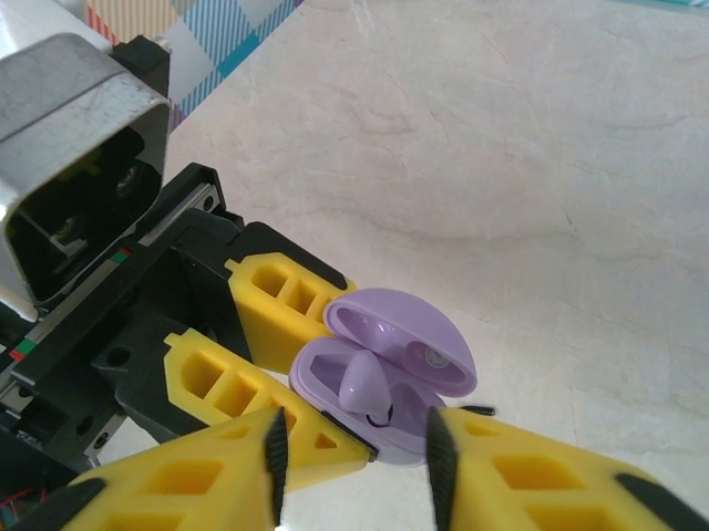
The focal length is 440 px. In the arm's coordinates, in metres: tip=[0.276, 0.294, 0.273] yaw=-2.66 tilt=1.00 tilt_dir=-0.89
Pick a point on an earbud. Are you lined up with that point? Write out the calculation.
Earbud: at (366, 385)
Spot straight below the gripper: (387, 446)
Offset right in the image: about -0.004 m
Offset up in the image: about 0.016 m
Image right, in the arm's axes = (cos(yaw), sin(yaw)) = (cos(-2.66), sin(-2.66)) = (-0.886, -0.463)
Image up, in the arm's axes = (-sin(yaw), cos(yaw)) = (0.463, -0.886)
Move = offset right * image right + offset up * image up = -0.004 * (-0.886, -0.463) + 0.016 * (0.463, -0.886) = (0.011, -0.012) m
New position = tip + move = (0.276, 0.294) + (0.011, -0.012) = (0.287, 0.282) m
Length of the move = sqrt(0.011^2 + (-0.012)^2) = 0.016 m
Lined up (within 0.02 m)? 0.016 < 0.02, so yes
